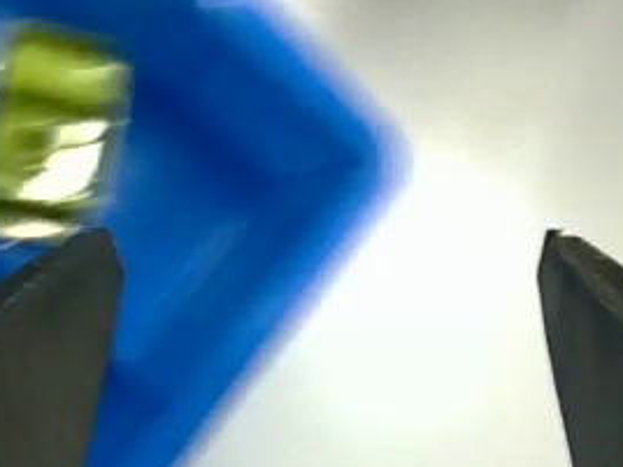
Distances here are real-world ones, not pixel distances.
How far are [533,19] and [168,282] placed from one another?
0.191 meters

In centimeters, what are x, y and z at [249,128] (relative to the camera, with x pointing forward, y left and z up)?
(27.9, 1.9, 3.2)

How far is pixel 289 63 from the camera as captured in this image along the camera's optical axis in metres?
0.245

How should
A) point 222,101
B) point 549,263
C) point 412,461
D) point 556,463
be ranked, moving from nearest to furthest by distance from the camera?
point 549,263
point 222,101
point 412,461
point 556,463

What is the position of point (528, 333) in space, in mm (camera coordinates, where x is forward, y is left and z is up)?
(369, -88, -40)

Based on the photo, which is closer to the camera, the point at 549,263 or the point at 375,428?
the point at 549,263

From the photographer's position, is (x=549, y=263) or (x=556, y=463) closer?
(x=549, y=263)

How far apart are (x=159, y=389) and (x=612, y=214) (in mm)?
228

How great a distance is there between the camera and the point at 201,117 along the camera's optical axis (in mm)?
294

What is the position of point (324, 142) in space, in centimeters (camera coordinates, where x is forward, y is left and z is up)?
(25.5, -0.4, 2.6)

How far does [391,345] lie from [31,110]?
159 millimetres

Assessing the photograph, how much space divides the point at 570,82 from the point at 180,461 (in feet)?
0.796

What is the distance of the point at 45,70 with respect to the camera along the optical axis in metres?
0.257

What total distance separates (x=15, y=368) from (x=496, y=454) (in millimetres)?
279

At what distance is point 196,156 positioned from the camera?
315mm

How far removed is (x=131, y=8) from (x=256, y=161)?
0.207 feet

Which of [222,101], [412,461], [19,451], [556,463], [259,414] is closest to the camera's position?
[19,451]

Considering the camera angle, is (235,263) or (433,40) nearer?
(235,263)

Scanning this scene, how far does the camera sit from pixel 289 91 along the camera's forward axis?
245 mm

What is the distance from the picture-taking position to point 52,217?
0.855ft

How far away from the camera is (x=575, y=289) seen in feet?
0.416

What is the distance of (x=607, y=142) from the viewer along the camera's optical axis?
15.35 inches

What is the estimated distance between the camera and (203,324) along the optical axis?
263mm
